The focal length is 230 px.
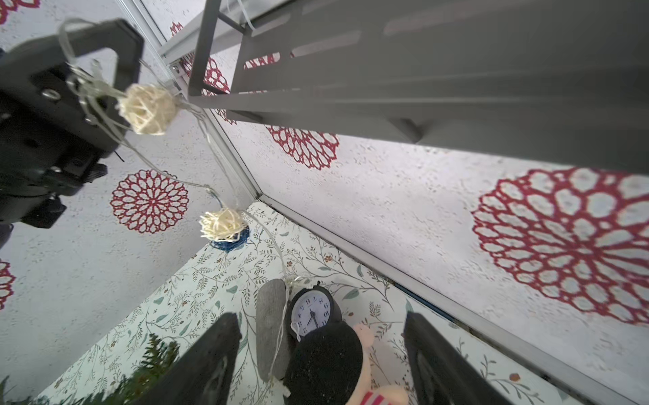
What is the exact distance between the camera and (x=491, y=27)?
0.301 ft

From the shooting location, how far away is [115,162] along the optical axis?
0.55 m

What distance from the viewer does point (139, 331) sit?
53.9cm

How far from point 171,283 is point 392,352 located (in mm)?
589

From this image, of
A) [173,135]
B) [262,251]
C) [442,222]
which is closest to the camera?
[442,222]

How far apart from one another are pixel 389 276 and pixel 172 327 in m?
0.49

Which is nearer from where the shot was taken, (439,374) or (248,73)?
(439,374)

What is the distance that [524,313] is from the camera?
0.956 ft

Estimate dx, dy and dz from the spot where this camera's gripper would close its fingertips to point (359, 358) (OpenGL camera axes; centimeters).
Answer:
(4.6, -13.4, -18.4)

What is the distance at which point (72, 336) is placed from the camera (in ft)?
1.92

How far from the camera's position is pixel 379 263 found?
1.509 feet

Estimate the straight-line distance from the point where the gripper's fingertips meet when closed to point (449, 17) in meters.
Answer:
0.14

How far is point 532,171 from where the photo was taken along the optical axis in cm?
18.6

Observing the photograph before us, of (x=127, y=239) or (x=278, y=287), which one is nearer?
(x=278, y=287)

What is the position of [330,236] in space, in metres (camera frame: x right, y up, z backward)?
(0.022, -0.086, -0.553)

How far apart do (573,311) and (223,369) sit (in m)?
0.35

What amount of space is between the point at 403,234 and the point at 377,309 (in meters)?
0.13

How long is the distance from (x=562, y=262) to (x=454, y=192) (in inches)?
4.38

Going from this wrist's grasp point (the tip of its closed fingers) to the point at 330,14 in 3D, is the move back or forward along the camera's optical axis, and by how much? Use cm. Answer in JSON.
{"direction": "forward", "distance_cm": 6.7}

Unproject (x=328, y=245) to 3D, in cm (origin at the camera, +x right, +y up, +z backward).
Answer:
(1.6, -10.0, -51.6)

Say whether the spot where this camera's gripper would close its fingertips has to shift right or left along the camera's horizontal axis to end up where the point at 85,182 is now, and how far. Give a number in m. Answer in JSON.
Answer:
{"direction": "left", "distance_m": 0.179}

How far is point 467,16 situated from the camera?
0.324ft

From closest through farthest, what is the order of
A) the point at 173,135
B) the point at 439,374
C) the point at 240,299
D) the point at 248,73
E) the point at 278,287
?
the point at 439,374, the point at 248,73, the point at 278,287, the point at 240,299, the point at 173,135

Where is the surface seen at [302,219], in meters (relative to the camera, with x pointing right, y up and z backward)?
(-0.054, -0.053, -0.624)

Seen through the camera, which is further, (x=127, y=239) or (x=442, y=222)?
(x=127, y=239)

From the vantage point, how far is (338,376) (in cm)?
25.8

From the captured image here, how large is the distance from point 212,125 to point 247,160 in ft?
0.43
